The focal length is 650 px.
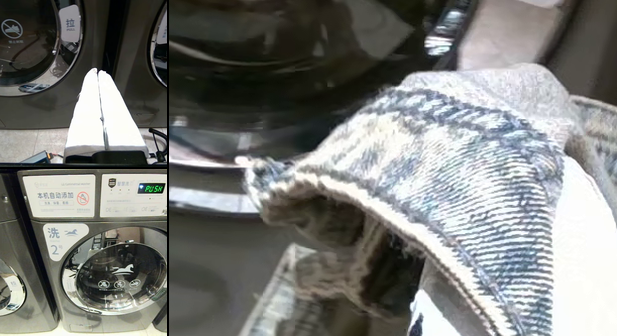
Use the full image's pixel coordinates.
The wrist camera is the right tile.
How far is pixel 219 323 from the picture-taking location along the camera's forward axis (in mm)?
711

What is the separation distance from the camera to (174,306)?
696 mm

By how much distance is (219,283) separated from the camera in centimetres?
66.0

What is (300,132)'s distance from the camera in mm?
514

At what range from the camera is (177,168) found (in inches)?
21.04

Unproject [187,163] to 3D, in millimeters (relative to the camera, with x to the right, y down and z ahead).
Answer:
(-158, -2, 531)

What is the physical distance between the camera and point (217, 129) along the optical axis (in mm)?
524

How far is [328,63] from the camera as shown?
0.480 m

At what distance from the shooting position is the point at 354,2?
1.465ft

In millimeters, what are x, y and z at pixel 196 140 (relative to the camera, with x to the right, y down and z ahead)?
(-150, -20, 527)

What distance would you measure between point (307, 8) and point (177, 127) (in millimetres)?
150

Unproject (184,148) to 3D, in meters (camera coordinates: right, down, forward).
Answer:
(-0.160, -0.014, 0.529)

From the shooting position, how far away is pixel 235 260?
634 mm
